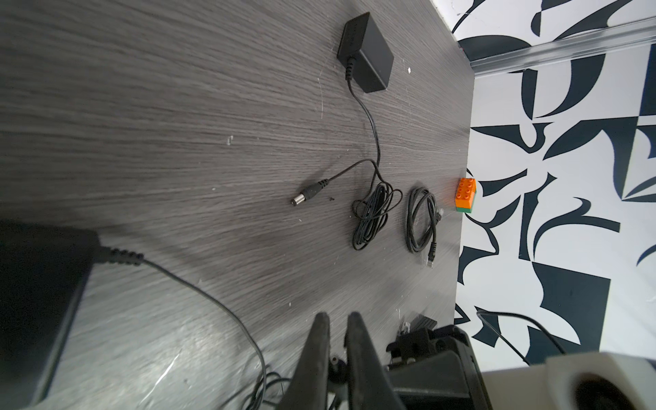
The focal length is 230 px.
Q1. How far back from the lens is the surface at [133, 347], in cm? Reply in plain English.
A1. 11 centimeters, roughly.

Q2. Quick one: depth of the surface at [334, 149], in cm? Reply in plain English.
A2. It's about 21 centimeters away.

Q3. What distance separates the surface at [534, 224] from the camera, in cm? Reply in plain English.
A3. Somewhere near 59 centimeters.

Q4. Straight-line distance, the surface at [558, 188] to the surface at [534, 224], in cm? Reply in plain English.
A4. It's about 10 centimeters.

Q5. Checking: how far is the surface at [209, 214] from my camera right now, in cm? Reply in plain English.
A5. It's 13 centimeters away.

